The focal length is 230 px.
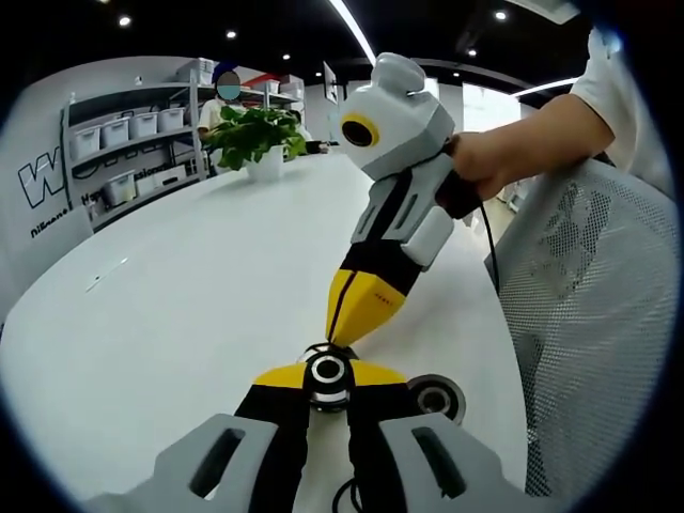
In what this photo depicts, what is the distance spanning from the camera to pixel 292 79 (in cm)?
343.3

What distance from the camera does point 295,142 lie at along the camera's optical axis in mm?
677

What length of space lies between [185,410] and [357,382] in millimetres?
124

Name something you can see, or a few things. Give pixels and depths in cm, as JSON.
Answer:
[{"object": "wheel", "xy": [326, 370], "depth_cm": 12.6}]

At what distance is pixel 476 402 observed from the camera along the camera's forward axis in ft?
0.347

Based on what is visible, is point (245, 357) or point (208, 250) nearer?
point (245, 357)

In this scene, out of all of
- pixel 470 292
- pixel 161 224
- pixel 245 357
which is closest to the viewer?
pixel 245 357

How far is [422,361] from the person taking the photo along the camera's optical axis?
142mm

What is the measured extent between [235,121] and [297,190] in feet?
1.298

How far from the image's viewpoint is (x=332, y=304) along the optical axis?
142 mm

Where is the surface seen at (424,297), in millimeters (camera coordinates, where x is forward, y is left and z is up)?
(202, -82, -35)

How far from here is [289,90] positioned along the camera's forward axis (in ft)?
10.851

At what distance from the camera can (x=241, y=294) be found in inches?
8.41

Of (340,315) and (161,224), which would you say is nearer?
(340,315)

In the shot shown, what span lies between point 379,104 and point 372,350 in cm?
16.6

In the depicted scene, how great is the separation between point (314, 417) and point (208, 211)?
53.6cm

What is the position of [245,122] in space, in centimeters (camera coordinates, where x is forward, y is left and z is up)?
(62.1, 31.8, 47.4)

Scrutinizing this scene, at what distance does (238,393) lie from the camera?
121mm
